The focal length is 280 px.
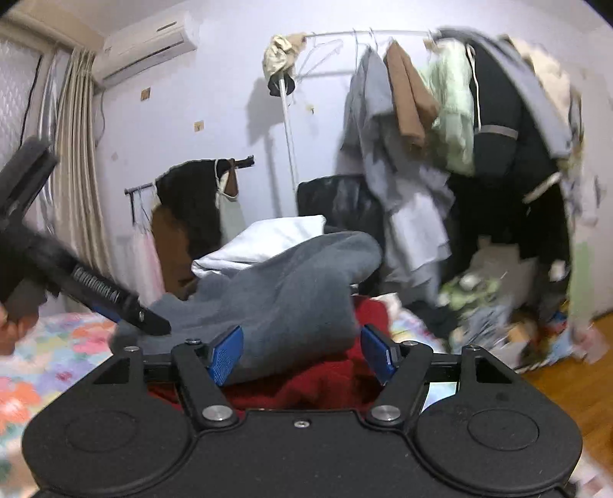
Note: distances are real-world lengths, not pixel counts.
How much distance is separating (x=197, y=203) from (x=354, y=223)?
641mm

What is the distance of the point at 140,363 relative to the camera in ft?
0.24

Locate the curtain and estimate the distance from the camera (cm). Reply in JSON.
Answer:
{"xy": [77, 180], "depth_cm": 127.8}

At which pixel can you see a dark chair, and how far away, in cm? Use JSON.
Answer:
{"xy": [337, 199], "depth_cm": 105.7}

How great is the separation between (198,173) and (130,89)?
113.9 cm

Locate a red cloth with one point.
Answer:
[322, 379]

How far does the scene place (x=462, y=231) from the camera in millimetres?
1069

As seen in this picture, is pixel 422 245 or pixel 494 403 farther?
pixel 422 245

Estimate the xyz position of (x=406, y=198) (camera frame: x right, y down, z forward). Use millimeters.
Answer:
(415, -269, 1037)

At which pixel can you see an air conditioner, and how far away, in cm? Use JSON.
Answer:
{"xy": [146, 46], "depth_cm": 117.6}

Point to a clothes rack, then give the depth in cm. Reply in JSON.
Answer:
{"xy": [452, 126], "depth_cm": 85.0}

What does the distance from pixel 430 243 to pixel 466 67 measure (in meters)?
0.76

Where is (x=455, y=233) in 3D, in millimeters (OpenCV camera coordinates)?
(650, -143, 1066)

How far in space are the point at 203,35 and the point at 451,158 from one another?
1.66 meters

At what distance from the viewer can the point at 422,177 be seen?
98.0 cm

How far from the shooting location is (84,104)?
50.17 inches

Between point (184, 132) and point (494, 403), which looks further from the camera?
point (184, 132)

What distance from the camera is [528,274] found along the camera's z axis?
1182 millimetres

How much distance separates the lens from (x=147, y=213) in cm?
124.8

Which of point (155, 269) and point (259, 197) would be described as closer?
point (155, 269)

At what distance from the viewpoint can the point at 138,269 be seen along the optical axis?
3.697 ft

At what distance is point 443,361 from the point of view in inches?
3.38
